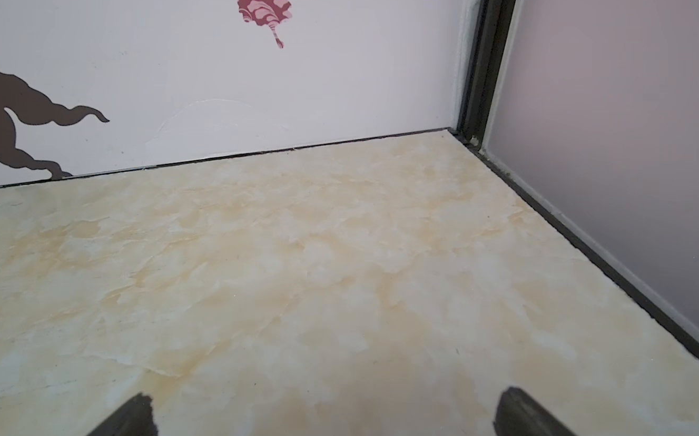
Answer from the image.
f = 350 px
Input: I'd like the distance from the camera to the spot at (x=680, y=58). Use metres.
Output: It's 0.285 metres away.
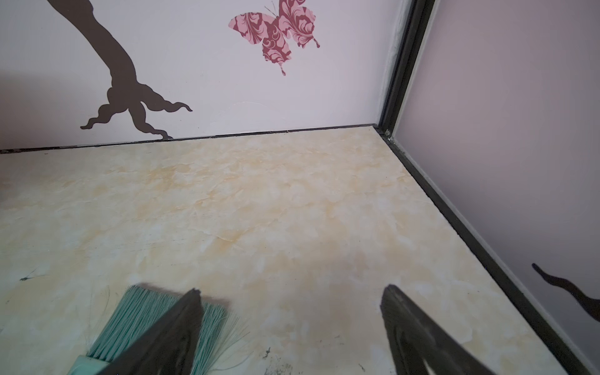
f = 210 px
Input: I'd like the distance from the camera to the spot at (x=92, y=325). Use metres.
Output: It's 0.222 metres away.
